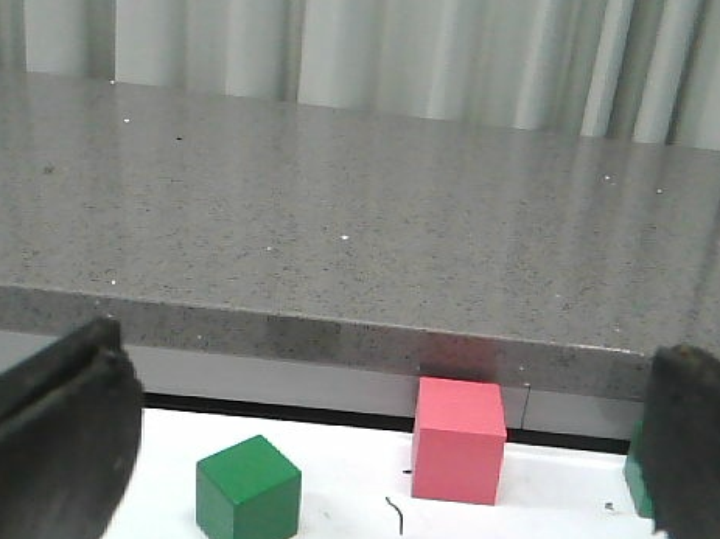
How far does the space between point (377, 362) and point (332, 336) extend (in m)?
0.041

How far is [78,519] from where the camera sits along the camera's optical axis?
9.2cm

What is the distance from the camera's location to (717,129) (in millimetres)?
1116

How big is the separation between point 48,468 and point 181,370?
541 millimetres

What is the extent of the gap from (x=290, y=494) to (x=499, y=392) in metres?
0.170

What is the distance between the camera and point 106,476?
0.314ft

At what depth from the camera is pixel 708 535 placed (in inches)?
3.46

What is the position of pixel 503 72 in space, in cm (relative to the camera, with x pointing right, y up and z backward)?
(21.6, 29.8, -112.5)

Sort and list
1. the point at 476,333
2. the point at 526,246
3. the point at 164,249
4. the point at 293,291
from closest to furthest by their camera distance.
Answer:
the point at 476,333 < the point at 293,291 < the point at 164,249 < the point at 526,246

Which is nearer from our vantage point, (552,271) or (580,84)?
(552,271)

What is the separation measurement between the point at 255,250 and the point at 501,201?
0.988 ft

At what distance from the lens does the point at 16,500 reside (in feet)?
0.259

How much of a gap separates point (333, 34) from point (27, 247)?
600 mm

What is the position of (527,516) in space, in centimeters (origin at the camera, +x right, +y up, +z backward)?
(11.7, -17.1, -53.9)

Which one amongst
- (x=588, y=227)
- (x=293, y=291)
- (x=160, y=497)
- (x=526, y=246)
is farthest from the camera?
(x=588, y=227)

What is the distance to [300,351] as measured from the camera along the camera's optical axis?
0.589 m

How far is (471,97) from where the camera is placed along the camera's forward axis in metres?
1.149

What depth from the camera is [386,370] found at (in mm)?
591

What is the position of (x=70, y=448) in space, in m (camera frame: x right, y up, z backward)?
(-0.031, -0.019, -0.086)

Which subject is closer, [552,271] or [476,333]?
[476,333]

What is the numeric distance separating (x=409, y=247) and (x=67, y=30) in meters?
0.727

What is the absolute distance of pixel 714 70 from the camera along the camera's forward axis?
42.55 inches

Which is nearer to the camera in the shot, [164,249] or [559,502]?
[559,502]
